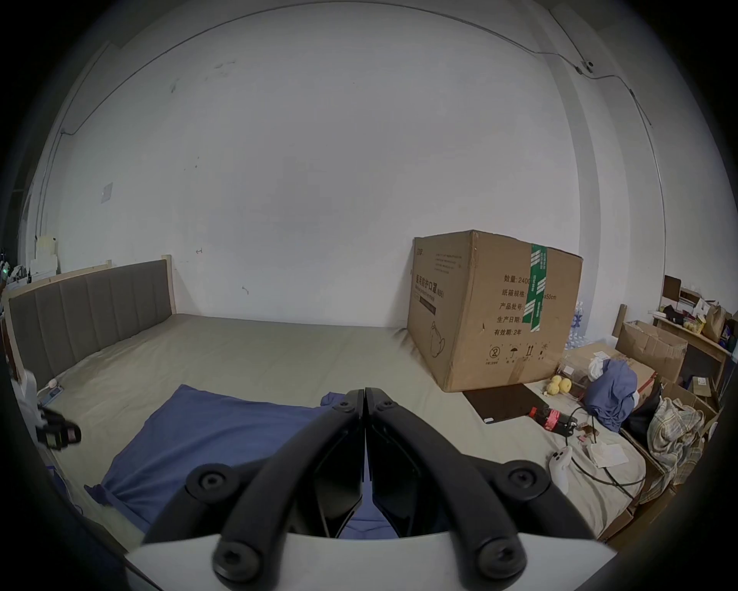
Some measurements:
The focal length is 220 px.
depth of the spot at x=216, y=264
approx. 1.079 metres
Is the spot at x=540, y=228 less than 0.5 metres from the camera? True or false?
false
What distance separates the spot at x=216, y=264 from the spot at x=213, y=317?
approx. 0.335 metres
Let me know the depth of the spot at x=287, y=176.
approx. 1.009 metres
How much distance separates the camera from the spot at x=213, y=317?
approx. 1.144 metres
